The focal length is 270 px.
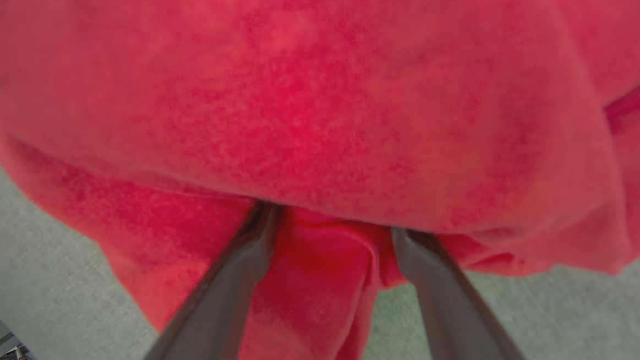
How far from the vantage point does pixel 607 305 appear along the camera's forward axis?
89 mm

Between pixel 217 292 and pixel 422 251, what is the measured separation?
5.6 centimetres

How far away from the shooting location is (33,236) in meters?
0.11

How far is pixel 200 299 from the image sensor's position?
6.4 cm

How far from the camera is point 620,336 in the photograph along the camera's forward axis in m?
0.09

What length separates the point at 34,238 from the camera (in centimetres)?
11.0

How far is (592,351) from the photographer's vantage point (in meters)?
0.09

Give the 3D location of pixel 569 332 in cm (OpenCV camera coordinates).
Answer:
(9.5, 5.8, 9.3)

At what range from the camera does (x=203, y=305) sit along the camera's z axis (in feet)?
0.21

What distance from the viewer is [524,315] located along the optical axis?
0.305ft

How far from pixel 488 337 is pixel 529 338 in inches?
2.51

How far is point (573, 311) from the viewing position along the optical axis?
0.297ft

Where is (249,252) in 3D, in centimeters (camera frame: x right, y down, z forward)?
(-2.1, 2.1, 7.8)

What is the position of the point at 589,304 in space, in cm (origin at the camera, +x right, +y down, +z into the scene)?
(9.9, 4.6, 8.9)
